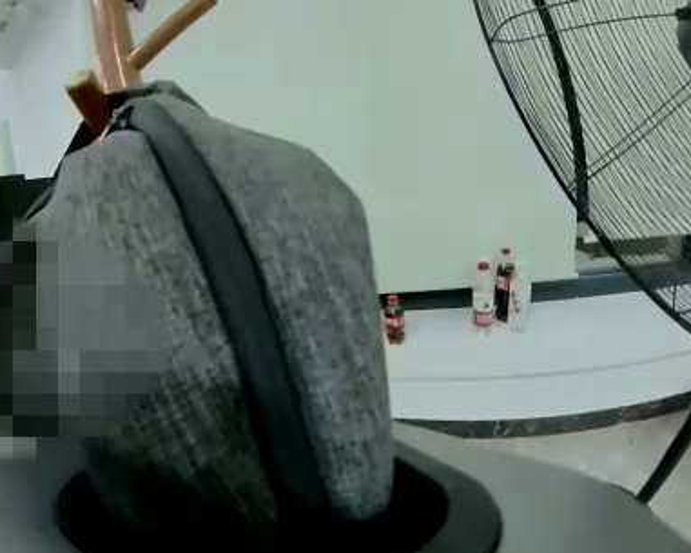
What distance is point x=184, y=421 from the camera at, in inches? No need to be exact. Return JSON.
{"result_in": 2}
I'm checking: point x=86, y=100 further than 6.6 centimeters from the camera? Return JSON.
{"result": true}
